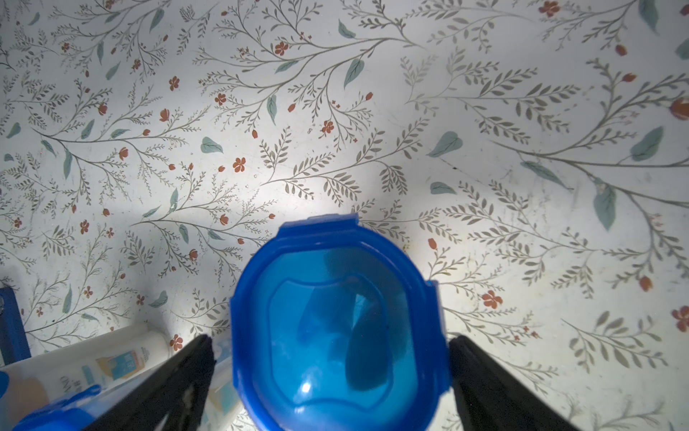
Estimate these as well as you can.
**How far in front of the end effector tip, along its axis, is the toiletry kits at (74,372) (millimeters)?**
Approx. 56 millimeters

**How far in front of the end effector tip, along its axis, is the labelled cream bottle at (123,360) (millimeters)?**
Approx. 81 millimeters

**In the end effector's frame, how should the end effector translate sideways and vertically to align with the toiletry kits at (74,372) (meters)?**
Left by 0.211 meters, down by 0.109 meters

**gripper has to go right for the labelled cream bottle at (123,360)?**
No

